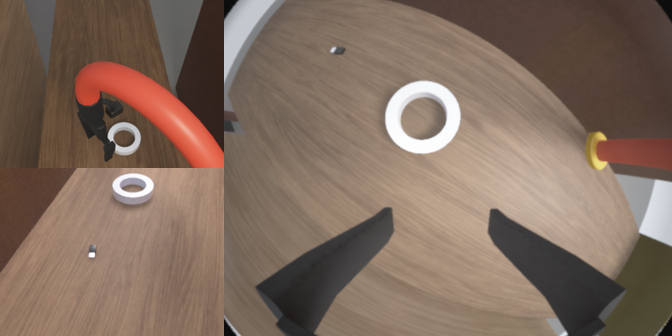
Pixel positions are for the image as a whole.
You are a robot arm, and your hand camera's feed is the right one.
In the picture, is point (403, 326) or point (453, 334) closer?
point (403, 326)

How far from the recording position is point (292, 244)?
292mm

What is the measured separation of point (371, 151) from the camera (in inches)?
10.16

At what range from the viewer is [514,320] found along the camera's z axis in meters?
0.51

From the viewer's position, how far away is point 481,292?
297 mm

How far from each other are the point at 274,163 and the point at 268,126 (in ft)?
0.32

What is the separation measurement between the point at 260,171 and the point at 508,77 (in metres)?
0.90

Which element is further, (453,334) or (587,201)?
(453,334)

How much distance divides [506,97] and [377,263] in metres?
0.40

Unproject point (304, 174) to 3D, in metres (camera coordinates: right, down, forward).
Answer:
(-0.289, 0.013, 0.248)

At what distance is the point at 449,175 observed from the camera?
0.27 meters

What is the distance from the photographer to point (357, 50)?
0.24 meters

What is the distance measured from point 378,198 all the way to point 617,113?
0.90 m

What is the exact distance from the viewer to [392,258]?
10.82 inches

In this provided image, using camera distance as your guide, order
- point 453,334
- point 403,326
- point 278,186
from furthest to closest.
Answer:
point 278,186 → point 453,334 → point 403,326

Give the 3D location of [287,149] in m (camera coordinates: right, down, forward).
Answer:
(-0.346, -0.040, 0.240)

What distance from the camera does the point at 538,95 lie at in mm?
274

